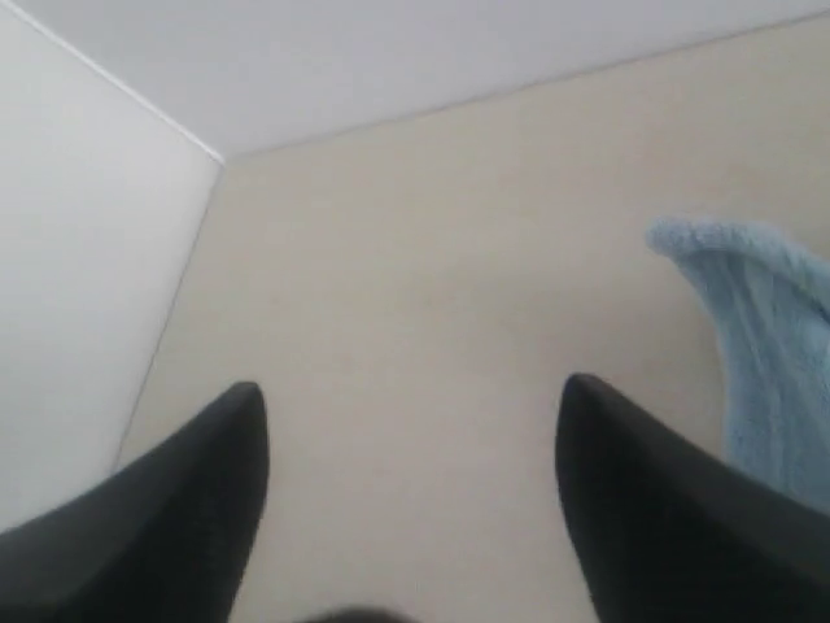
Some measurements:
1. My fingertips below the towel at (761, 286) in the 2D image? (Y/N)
Y
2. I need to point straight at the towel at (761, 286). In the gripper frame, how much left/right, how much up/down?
14.9 centimetres to the right, 2.7 centimetres down
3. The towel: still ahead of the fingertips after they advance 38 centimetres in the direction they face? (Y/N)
N
